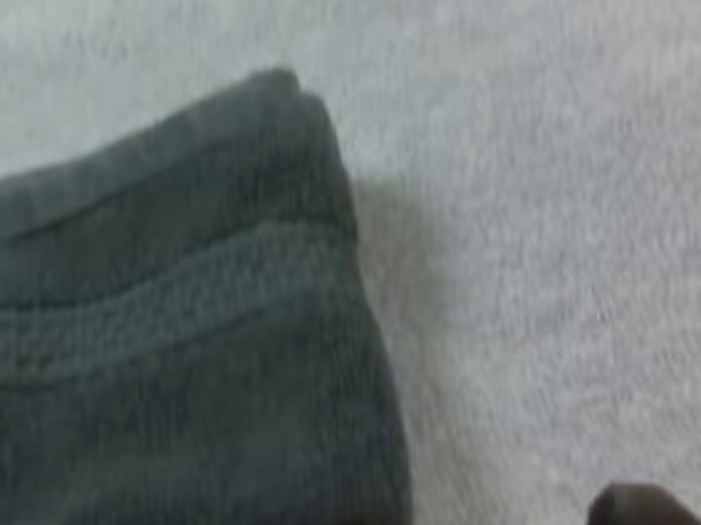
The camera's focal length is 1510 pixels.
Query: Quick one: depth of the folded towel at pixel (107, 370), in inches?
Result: 12.7in.
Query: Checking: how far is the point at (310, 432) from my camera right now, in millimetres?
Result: Roughly 306mm from the viewpoint.
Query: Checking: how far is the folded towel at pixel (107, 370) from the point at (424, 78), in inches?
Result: My estimate is 5.0in.
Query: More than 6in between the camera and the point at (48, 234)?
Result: Yep
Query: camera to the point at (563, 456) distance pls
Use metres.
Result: I'd say 0.322m.
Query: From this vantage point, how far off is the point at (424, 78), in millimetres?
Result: The camera is 397mm from the point at (424, 78).
